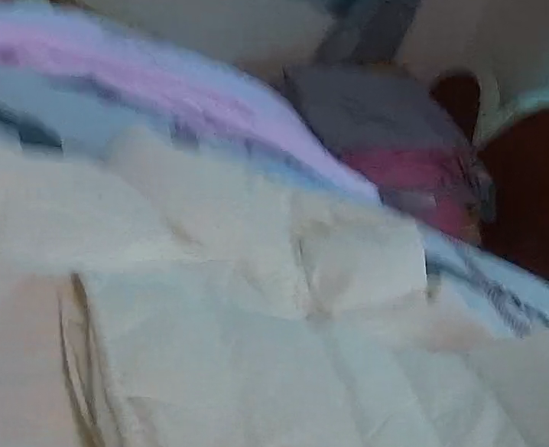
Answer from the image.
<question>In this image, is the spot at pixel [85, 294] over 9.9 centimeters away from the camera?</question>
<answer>Yes.</answer>
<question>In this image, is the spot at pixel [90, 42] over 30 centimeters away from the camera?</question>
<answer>Yes.</answer>
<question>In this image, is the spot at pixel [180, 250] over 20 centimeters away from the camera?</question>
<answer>Yes.</answer>
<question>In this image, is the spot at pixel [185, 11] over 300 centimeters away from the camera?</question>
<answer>No.</answer>
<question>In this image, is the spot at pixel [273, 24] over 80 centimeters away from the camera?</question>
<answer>Yes.</answer>
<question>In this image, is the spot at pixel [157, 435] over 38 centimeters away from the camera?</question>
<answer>No.</answer>
